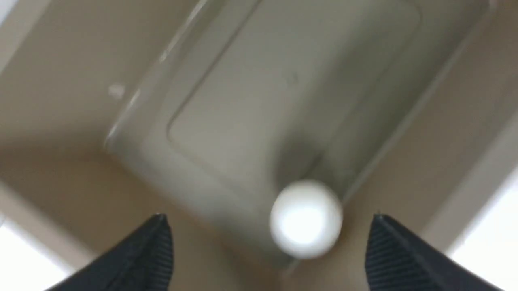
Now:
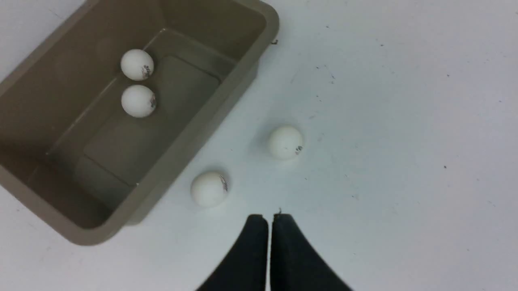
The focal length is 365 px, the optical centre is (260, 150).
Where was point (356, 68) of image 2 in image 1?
out of view
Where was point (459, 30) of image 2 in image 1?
out of view
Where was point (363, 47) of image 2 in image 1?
out of view
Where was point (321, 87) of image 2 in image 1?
out of view
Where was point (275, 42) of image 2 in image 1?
out of view
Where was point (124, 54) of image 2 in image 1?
out of view
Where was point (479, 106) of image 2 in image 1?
out of view
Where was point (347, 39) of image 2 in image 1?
out of view
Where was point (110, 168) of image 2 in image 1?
[210, 175]
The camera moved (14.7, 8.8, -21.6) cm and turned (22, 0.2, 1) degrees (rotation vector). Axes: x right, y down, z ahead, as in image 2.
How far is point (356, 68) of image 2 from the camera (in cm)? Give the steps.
Same point in image 1: out of view, so can't triangulate
Depth ≈ 46.3 cm
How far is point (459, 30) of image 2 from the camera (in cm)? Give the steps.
Same point in image 1: out of view, so can't triangulate
Depth ≈ 47.1 cm
